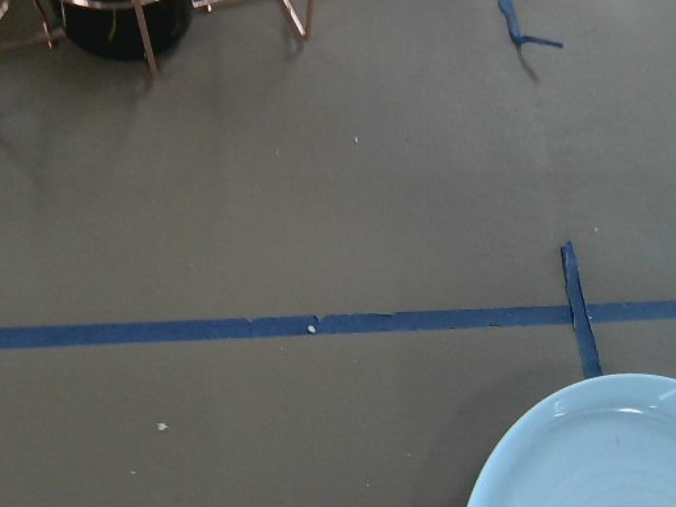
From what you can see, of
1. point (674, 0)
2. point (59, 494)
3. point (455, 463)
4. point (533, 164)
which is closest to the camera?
point (59, 494)

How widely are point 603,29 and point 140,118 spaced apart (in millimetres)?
288

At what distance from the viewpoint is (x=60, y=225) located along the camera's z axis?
28.9 cm

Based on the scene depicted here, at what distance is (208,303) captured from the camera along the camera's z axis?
0.933 feet

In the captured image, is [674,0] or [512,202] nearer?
[512,202]

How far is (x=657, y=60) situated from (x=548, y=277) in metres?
0.176

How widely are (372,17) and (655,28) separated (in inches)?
7.36

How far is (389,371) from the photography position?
28.4 cm

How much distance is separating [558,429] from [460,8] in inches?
9.94

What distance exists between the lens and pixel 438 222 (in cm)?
31.7

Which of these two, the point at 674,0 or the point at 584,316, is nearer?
the point at 584,316

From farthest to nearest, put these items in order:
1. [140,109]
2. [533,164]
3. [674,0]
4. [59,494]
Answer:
[674,0] → [533,164] → [140,109] → [59,494]

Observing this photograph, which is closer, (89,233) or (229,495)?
(229,495)

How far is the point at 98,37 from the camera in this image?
0.310m

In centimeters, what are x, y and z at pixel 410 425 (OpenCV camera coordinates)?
(3.3, 7.8, 27.6)

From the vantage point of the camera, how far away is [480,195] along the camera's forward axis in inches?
12.87

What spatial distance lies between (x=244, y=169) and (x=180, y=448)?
0.455 feet

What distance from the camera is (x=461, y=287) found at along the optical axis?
12.01 inches

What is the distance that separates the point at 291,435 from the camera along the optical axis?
267 mm

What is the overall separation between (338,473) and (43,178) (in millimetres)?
197

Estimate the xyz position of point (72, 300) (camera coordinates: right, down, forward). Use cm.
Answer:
(-12.0, 2.1, 27.6)

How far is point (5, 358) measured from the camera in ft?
0.862

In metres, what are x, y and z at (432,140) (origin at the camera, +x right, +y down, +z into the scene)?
(0.052, -0.062, 0.336)
